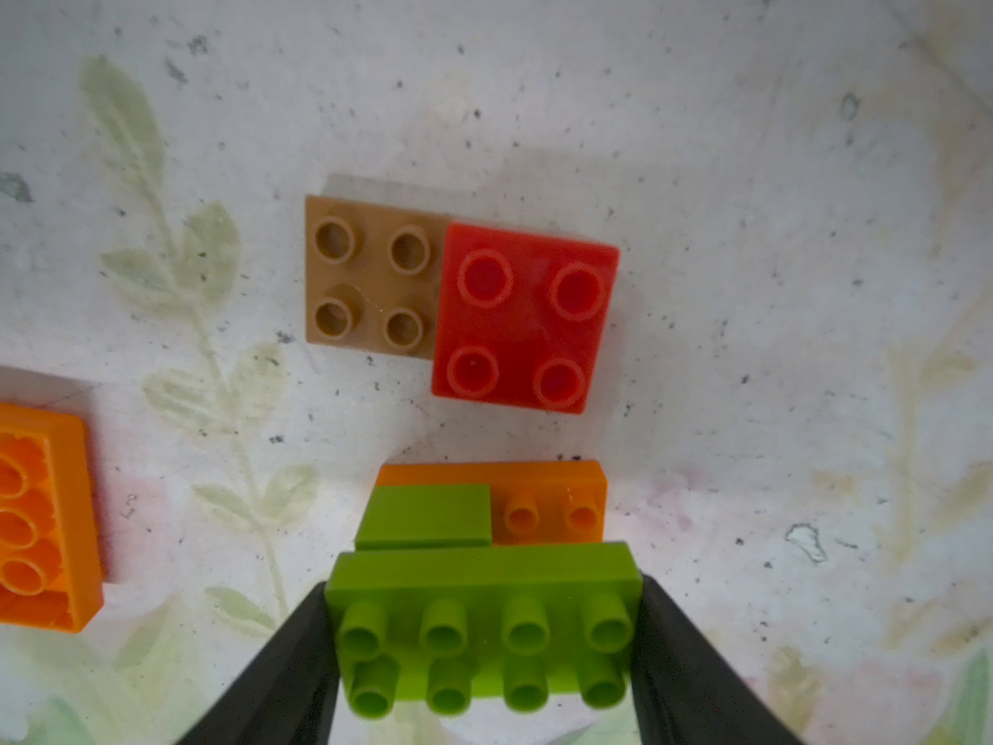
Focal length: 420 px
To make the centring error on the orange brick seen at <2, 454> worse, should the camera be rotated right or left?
right
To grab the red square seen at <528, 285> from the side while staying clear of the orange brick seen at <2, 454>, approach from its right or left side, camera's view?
right
